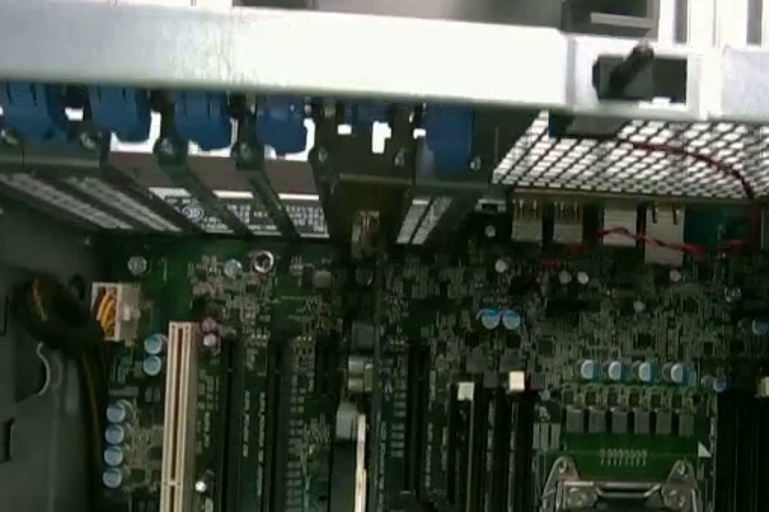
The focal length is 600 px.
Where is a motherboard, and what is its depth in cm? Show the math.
Pixel: (509, 394)
Opposite edges: (108, 419), (716, 406)
Size in pixels = √((716 - 108)² + (419 - 406)²) = 608 px
True size ≈ 27.0 cm
Distance = focal length · true size / size in pixels = 600 · 27.0 / 608 = 26.6 cm
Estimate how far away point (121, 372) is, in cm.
25.7
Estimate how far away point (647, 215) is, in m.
0.24
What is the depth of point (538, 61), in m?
0.12
